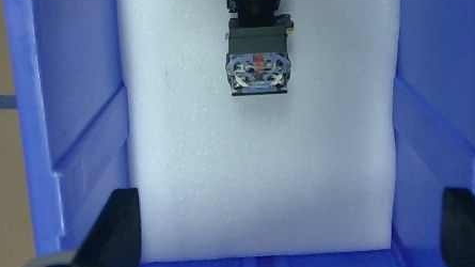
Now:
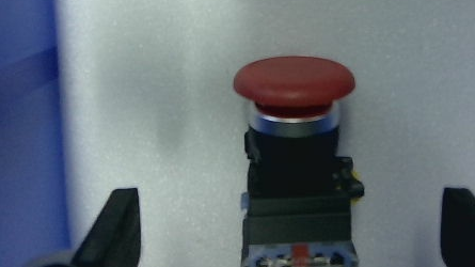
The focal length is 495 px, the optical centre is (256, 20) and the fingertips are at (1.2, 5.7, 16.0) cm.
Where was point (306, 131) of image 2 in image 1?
out of view
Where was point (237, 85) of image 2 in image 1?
out of view
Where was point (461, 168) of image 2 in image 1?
[355, 22]
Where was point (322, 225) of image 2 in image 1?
[270, 43]
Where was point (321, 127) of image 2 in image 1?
out of view
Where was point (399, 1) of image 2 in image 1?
out of view
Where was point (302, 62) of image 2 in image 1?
out of view
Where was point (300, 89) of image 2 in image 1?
out of view
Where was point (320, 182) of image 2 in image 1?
[269, 19]
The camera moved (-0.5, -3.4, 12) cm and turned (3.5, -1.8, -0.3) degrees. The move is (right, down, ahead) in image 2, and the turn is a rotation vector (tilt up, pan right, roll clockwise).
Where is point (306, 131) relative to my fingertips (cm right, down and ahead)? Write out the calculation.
Same point in image 1: out of view, so can't triangulate
Depth ≈ 14.9 cm
Right of the camera = (x - centre x) · depth / focal length = (306 - 256) · 14.9 / 495 = 1.5 cm
Down from the camera = (y - centre y) · depth / focal length = (131 - 20) · 14.9 / 495 = 3.3 cm
Offset = (right, down, depth) - fingertips = (1.5, 3.3, 14.9) - (1.2, 5.7, 16.0) = (0.3, -2.4, -1.1) cm
Is that point where the fingertips would close? no
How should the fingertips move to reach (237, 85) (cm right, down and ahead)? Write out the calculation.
Same point in image 1: out of view, so can't triangulate
Depth ≈ 15.4 cm
Right of the camera = (x - centre x) · depth / focal length = (237 - 256) · 15.4 / 495 = -0.6 cm
Down from the camera = (y - centre y) · depth / focal length = (85 - 20) · 15.4 / 495 = 2.0 cm
Offset = (right, down, depth) - fingertips = (-0.6, 2.0, 15.4) - (1.2, 5.7, 16.0) = (-1.8, -3.7, -0.6) cm
Is that point where the fingertips would close? no
